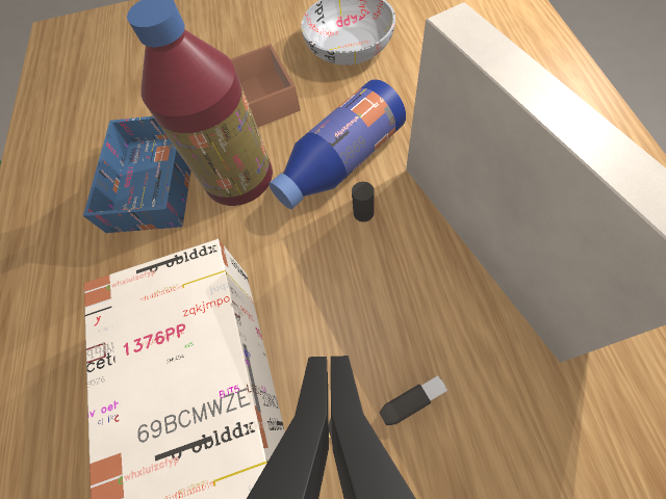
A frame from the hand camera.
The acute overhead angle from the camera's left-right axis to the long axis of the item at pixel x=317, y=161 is 46 deg.
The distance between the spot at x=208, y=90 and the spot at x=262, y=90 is 17.9 cm.
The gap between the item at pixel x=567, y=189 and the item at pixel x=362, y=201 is 4.9 cm.
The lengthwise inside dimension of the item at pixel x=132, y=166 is 10.5 cm.
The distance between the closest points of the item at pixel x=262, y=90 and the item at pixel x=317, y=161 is 5.6 cm.
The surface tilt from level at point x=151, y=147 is 0 deg.
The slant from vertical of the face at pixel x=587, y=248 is 0 deg.
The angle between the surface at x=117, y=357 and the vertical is 90 deg.
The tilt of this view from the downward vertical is 26 deg.
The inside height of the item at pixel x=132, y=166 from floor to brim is 2.9 cm.
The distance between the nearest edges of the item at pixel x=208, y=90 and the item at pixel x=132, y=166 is 1.5 cm.
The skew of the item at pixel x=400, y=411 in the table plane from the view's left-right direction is 28 deg.
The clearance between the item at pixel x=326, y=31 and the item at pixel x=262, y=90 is 3.5 cm.
